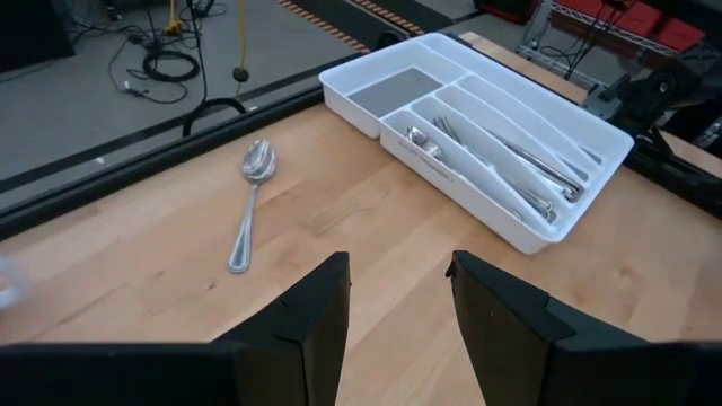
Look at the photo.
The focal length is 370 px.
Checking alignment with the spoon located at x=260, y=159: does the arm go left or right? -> Left.
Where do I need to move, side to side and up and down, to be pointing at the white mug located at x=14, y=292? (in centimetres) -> 29.4 cm left; 11.0 cm down.
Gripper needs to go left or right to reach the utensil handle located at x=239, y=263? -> Left.
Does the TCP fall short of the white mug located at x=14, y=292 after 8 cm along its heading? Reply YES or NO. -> YES.
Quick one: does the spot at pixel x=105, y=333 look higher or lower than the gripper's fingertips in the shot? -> Lower.
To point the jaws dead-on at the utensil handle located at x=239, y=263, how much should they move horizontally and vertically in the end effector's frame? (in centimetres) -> 13.6 cm left; 12.4 cm down.
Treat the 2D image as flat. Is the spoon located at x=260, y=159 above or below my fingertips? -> Above.
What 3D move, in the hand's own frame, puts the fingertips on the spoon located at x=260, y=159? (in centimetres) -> 13.8 cm left; 4.2 cm down; 33.9 cm forward.
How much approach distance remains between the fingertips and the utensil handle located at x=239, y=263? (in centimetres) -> 22.8 cm.
